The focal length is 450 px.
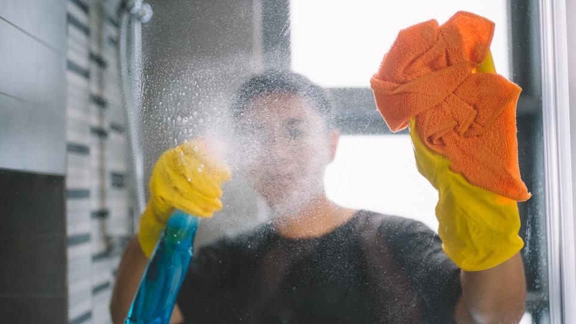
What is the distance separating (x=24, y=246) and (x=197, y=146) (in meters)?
0.31

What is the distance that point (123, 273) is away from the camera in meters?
0.68

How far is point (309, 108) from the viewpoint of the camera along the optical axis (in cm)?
69

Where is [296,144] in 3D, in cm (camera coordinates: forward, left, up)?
(68, -1, 3)

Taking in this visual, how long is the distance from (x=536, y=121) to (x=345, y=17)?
0.34 meters

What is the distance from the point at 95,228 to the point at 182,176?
0.50ft

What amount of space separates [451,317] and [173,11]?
63 cm

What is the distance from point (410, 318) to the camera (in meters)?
0.67

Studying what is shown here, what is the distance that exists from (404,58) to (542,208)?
12.7 inches

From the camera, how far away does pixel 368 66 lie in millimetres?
691

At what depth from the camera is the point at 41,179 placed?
2.27ft

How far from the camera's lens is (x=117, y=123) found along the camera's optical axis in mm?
688

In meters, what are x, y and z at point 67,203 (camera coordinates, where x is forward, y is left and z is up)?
(0.68, 0.34, -0.06)

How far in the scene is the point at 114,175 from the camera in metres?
0.68

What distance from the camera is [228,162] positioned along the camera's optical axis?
2.24 ft

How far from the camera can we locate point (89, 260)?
68 centimetres

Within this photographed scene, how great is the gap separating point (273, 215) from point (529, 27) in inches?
19.6

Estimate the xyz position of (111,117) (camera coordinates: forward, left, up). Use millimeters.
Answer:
(689, 270, 68)
